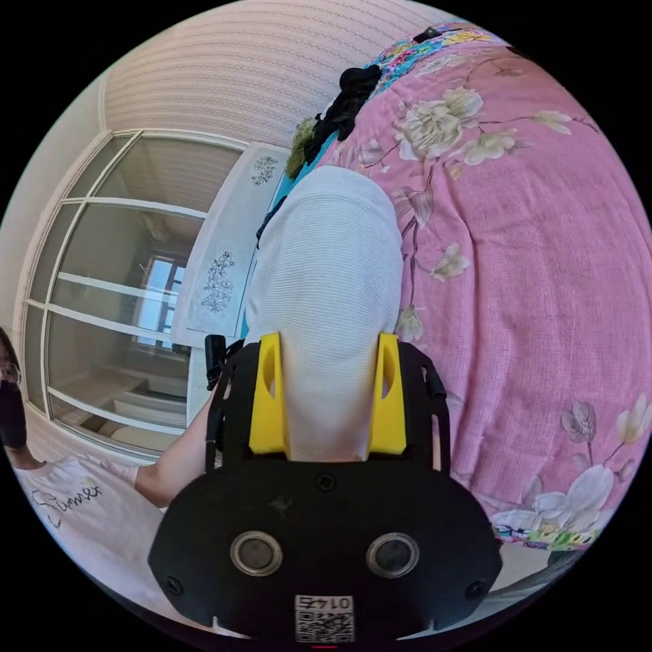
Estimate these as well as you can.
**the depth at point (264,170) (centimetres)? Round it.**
Point (264,170) sits about 106 cm away.

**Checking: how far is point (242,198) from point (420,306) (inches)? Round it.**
It comes to 55 in.

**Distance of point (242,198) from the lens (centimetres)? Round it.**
It's 102 cm away.

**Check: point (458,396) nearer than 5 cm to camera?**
no

